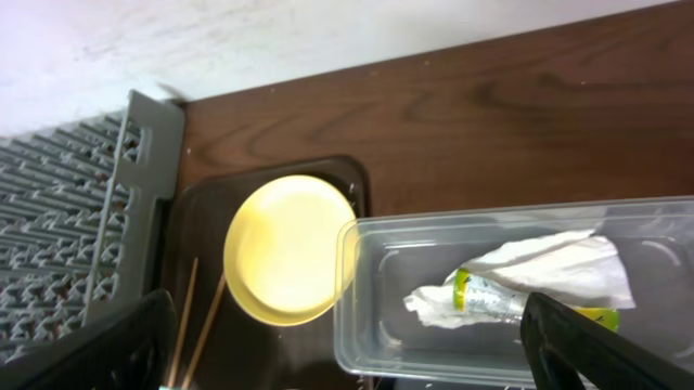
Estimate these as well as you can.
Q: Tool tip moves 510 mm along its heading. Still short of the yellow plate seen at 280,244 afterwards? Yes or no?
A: no
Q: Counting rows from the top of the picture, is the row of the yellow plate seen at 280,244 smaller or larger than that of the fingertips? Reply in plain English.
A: The row number is smaller for the yellow plate seen at 280,244.
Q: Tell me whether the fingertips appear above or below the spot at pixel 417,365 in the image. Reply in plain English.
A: The fingertips appear above the spot at pixel 417,365 in the image.
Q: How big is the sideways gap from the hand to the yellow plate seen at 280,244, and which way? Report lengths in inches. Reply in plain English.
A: The lateral move that lines the hand up with the yellow plate seen at 280,244 is 3.4 in to the left.
